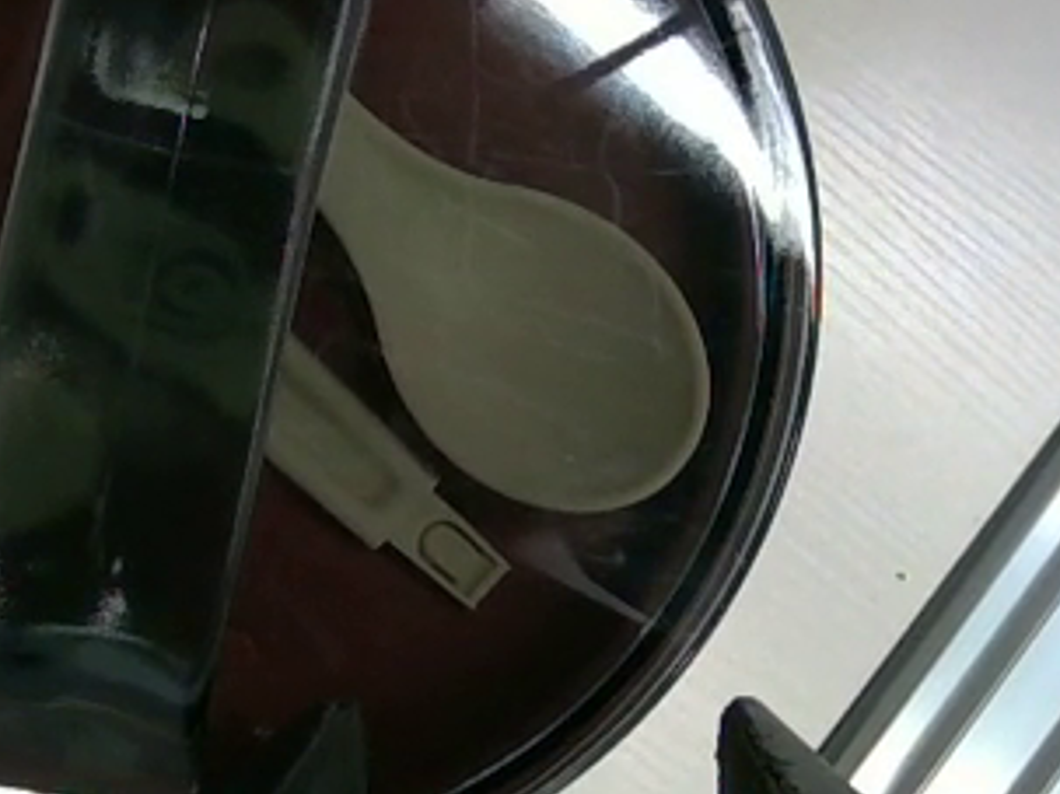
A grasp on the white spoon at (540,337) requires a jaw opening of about 45mm.
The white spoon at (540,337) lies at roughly 163mm from the camera.
